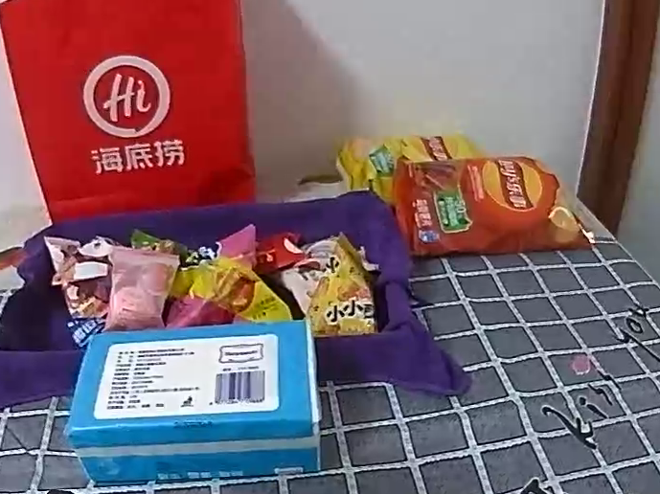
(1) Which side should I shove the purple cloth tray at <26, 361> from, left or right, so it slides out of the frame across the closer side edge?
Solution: right
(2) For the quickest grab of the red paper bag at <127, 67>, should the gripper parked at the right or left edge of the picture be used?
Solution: left
